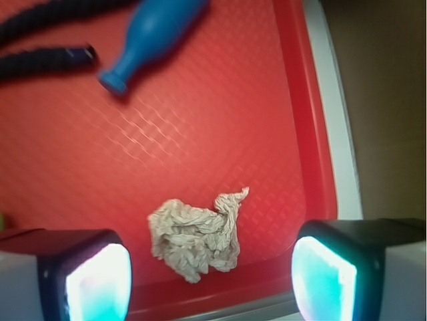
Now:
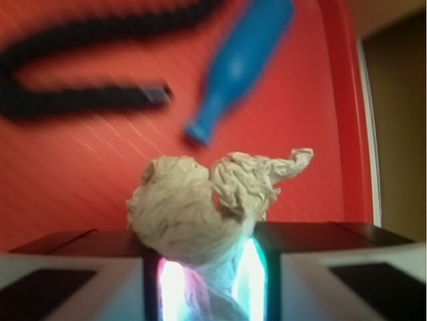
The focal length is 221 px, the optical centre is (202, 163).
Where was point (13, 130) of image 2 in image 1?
out of view
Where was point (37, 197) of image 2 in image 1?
out of view
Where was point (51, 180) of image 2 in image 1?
out of view
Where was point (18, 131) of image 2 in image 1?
out of view
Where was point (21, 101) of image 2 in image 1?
out of view
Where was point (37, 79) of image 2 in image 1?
out of view
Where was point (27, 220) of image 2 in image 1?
out of view
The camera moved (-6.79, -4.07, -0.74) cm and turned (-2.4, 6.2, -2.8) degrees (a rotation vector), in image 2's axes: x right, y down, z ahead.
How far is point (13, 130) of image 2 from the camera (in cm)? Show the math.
In image 1: out of view, so can't triangulate
Depth by eye ~ 11.5 cm
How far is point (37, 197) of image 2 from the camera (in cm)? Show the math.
In image 1: out of view, so can't triangulate
Depth by eye ~ 11.8 cm
